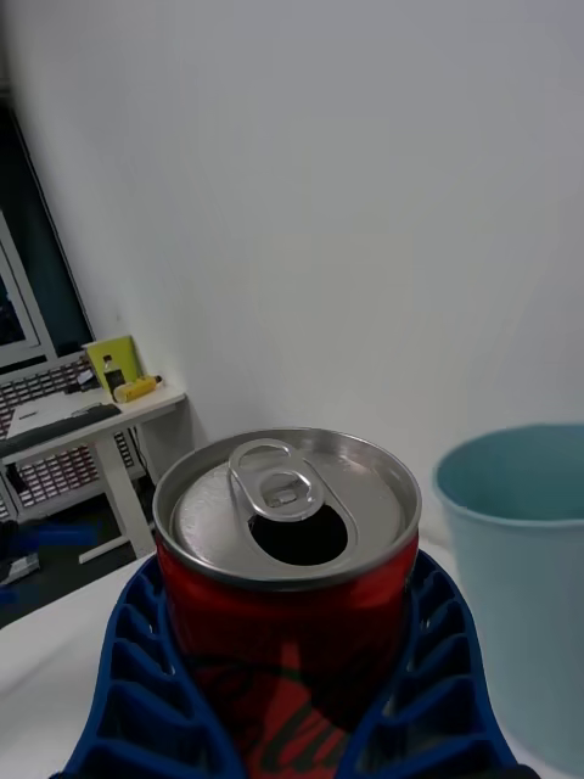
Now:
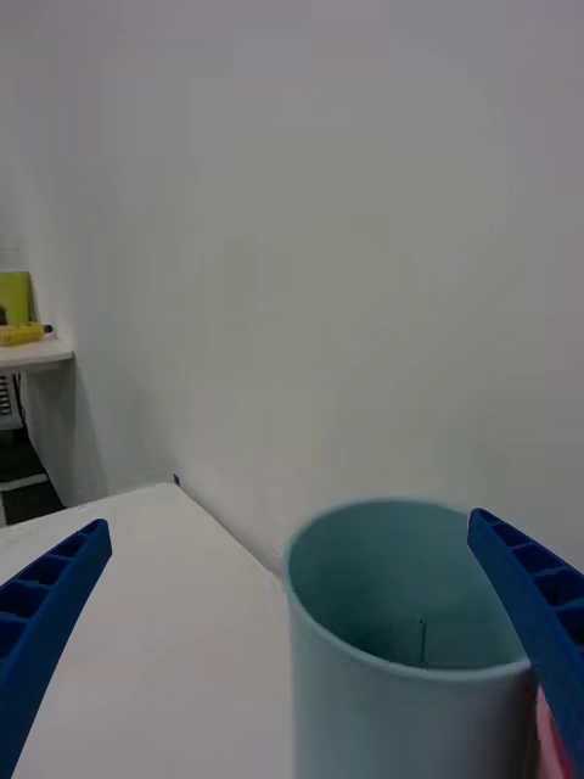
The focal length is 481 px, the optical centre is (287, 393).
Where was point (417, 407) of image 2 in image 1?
[512, 349]
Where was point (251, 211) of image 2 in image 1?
[329, 228]
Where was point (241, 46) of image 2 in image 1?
[294, 101]
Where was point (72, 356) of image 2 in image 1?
[184, 397]
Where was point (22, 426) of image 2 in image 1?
[145, 473]
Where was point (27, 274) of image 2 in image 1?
[129, 337]
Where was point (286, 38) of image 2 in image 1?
[332, 86]
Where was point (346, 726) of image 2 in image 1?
[510, 584]
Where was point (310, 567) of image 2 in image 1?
[452, 490]
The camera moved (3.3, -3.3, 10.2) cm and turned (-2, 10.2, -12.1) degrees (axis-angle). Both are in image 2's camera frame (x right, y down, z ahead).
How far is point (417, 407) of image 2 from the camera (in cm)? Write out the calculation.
Match in image 1: (512, 349)
Lens distortion: small
Corrected for the turn = (512, 349) rotated by (2, -10.2, 12.1) degrees = (421, 372)
Parallax in y = 372 - 407 = -35 px
Pixels from centre = 372 - 393 = -21 px
Depth = (focal length * move down - pixels from centre * move ahead) / parallax = (481 * (-3.3) - (-21) * 10.2) / (-35) = (-1587.3 - (-214.2)) / (-35) = -1373.1 / (-35) = 39.2 cm
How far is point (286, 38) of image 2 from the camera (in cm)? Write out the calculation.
Match in image 1: (332, 86)
Lens distortion: too large to triangulate
Estimated depth ~ 45.5 cm
